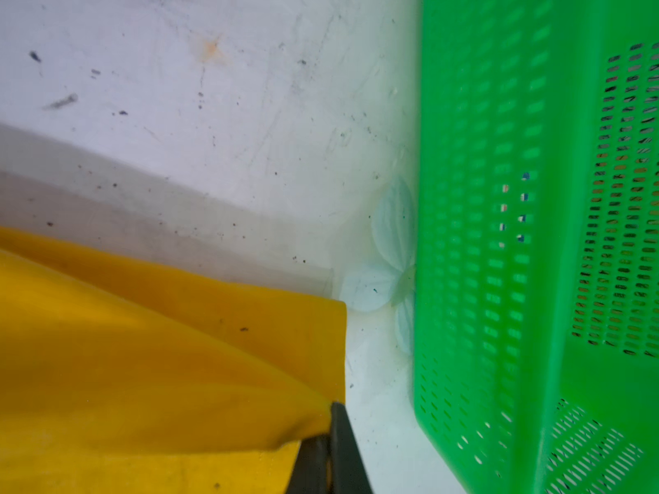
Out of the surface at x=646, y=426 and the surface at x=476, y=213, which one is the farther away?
the surface at x=646, y=426
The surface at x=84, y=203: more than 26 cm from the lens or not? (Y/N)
N
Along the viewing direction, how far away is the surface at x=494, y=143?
11.5 cm
